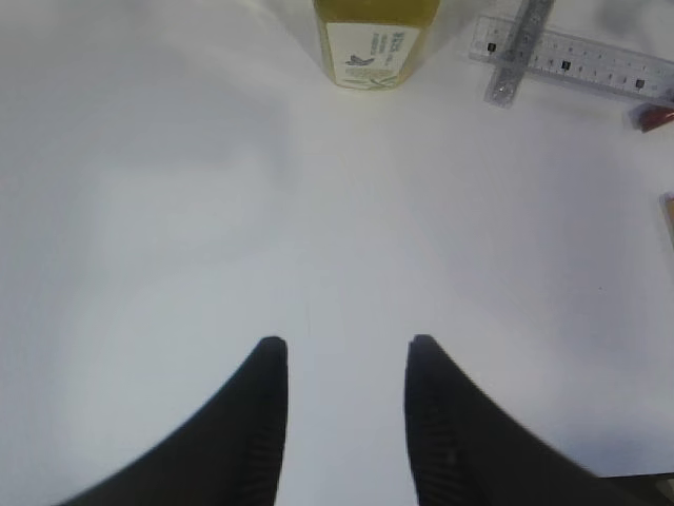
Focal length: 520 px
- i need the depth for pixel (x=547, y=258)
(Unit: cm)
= 36.4
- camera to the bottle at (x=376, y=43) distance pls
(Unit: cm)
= 26.1
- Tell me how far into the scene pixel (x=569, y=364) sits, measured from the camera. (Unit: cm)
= 36.7
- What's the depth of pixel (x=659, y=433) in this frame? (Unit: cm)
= 36.8
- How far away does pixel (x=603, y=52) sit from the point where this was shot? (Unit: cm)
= 35.6
